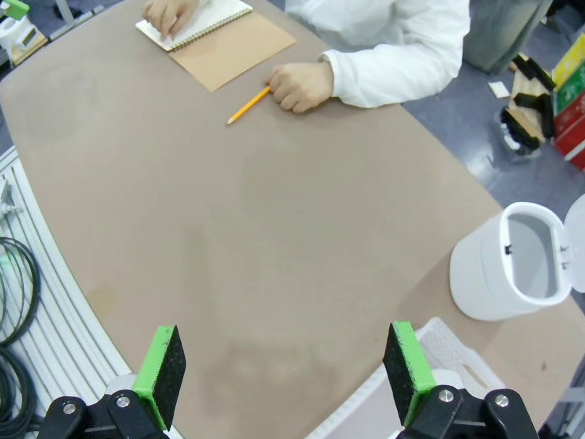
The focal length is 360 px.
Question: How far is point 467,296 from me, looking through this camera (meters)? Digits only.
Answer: 0.454

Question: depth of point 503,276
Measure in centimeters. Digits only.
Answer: 37.2

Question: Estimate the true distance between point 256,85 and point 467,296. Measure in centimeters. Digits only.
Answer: 47.7

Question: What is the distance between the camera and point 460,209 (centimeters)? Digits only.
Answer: 54.6

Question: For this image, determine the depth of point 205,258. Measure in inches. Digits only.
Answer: 19.0

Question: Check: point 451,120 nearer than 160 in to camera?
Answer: Yes.

